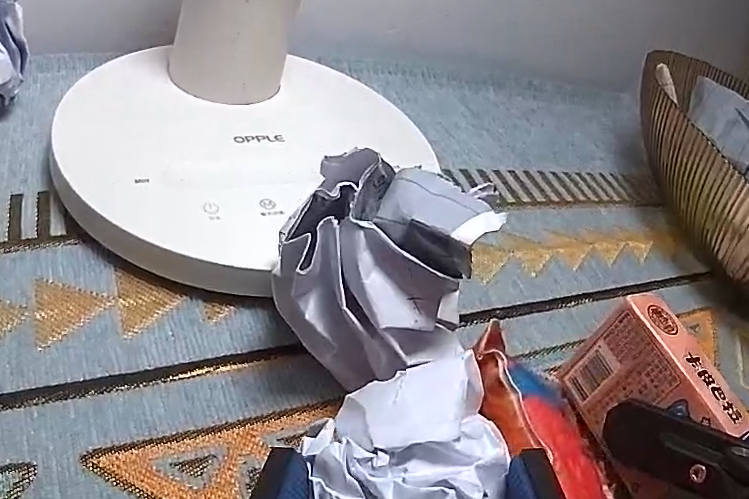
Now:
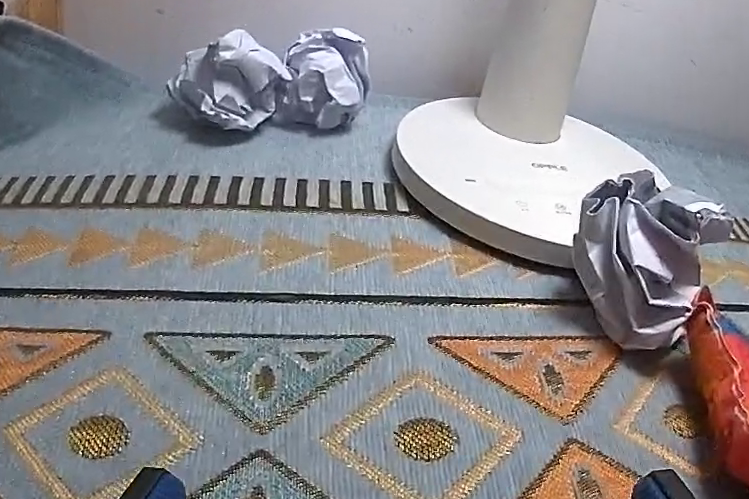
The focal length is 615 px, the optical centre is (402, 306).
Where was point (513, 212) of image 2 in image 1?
[198, 224]
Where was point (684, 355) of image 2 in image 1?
hidden
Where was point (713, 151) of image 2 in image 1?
[484, 81]
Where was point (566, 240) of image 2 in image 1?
[267, 267]
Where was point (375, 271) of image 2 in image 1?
[11, 348]
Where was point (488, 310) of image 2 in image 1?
[165, 389]
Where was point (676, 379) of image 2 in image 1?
hidden
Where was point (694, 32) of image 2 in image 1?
out of view
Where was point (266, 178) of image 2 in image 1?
out of view
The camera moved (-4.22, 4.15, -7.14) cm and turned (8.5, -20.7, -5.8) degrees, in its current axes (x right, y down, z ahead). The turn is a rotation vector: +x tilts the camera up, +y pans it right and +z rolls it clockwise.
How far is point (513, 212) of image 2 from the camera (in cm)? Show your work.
Same point in image 1: (198, 224)
Lens distortion: too large to triangulate
Estimated depth: about 26.5 cm
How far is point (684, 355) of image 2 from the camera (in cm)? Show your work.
Same point in image 1: hidden, so can't triangulate
Estimated depth: about 23.6 cm
